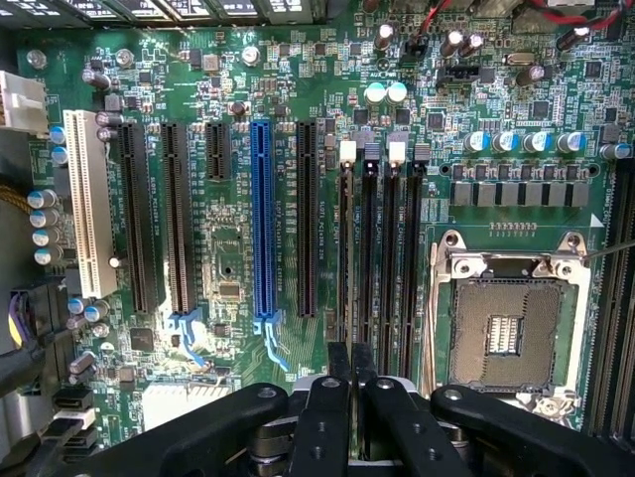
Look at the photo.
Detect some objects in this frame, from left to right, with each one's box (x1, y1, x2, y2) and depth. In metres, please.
1. green motherboard: [19, 2, 635, 446], 0.183 m
2. red cable: [531, 0, 633, 30], 0.154 m

